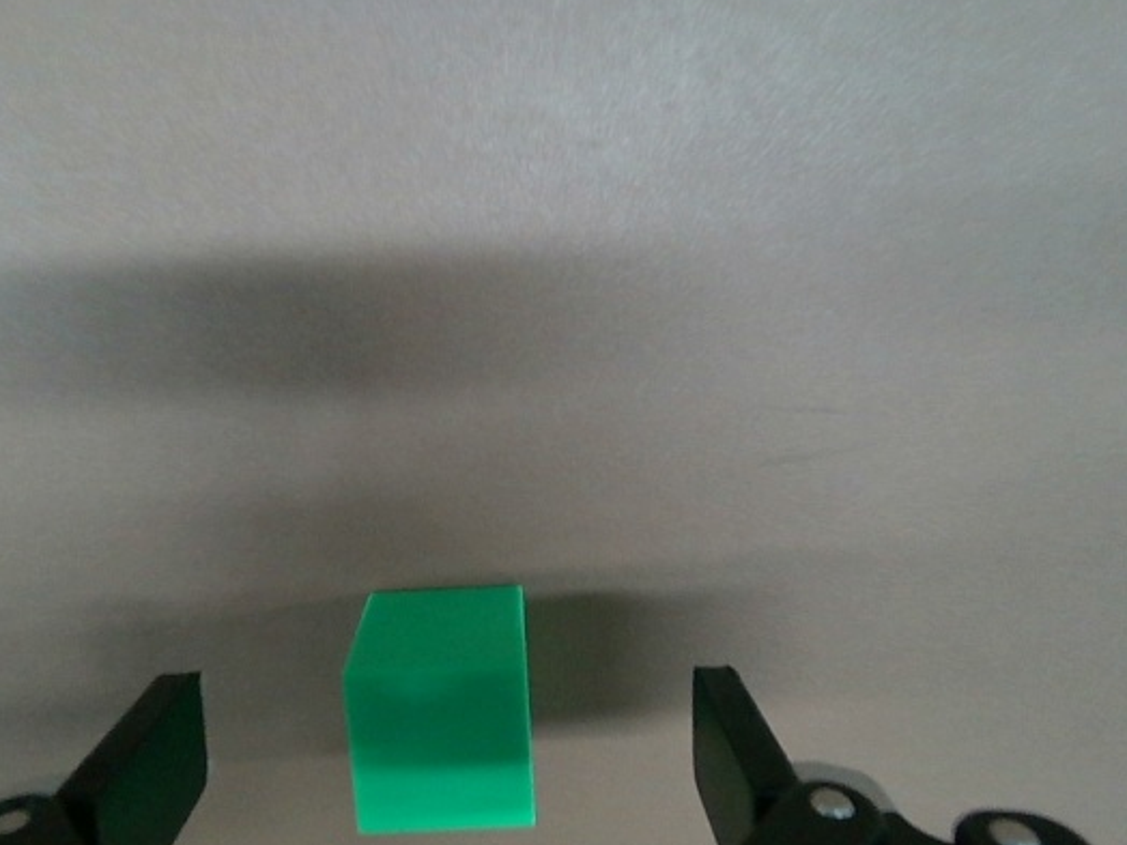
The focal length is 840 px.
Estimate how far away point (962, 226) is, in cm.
16.7
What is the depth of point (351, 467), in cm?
17.9
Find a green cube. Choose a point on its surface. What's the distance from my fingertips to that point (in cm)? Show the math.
Where the fingertips would meet: pixel (449, 684), depth ≈ 16.4 cm
Green cube: pixel (441, 710), depth ≈ 14.8 cm
Forward = object depth - fingertip depth = 14.8 - 16.4 = -1.6 cm
Right of the fingertips ≈ 0.0 cm
Down from the fingertips ≈ -0.1 cm
Straight-line distance = √(forward² + right² + down²) = √((-1.6)² + 0.0² + (-0.1)²) = 1.6 cm
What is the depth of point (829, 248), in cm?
16.8
